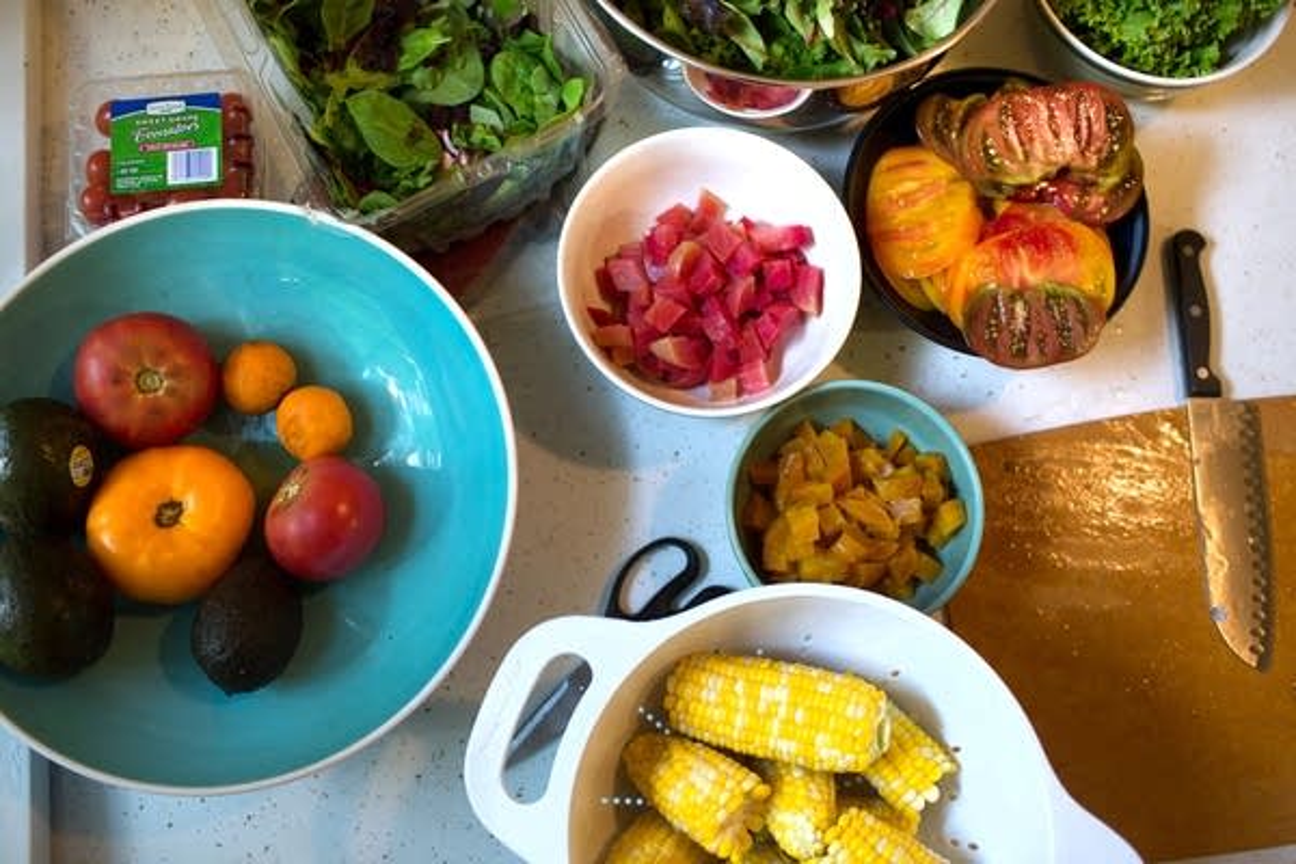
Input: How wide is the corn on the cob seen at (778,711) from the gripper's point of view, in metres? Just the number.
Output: 0.055
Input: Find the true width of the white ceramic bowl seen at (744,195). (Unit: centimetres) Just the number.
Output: 18.5
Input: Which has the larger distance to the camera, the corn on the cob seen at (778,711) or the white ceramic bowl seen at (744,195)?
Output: white ceramic bowl
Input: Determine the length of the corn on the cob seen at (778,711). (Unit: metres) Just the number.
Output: 0.128
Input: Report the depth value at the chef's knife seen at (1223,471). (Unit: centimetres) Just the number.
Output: 118.0
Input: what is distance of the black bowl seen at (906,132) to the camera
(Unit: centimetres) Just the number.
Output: 116.4
